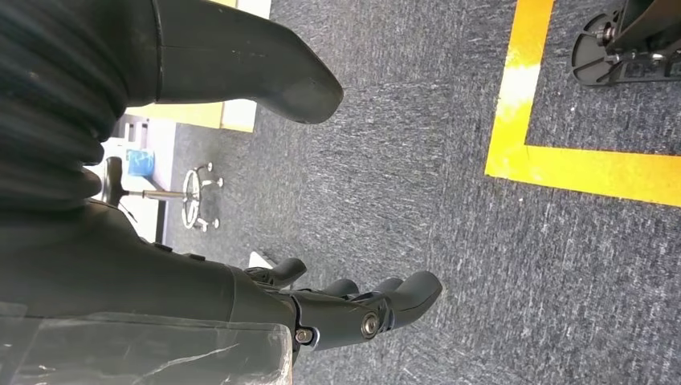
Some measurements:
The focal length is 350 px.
Prompt: In terms of depth, which comes first from the camera: the surface at <561, 30> or the surface at <360, 366>?
Response: surface at <561, 30>

Prompt: Is the surface at <481, 17> further away from the camera than the surface at <271, 179>?
Response: No

Prompt: Estimate, in the real 3D scene, the distance from the surface at <602, 216> to the surface at <561, 30>. Report lengths in inches.
Response: 9.9

Prompt: Check whether the distance from the camera to the surface at <511, 186> exceeds 31 in.
Response: No

Prompt: Distance from the surface at <271, 179> to the surface at <481, 17> in inches?
Response: 28.4

